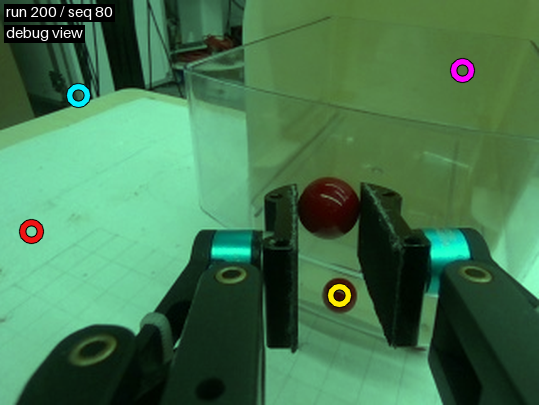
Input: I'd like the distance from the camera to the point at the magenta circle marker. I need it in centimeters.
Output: 25.7 centimetres
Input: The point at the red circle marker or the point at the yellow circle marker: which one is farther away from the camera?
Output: The point at the red circle marker
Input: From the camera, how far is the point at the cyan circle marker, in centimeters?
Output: 186.3 centimetres
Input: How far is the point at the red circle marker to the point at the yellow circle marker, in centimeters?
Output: 26.3 centimetres
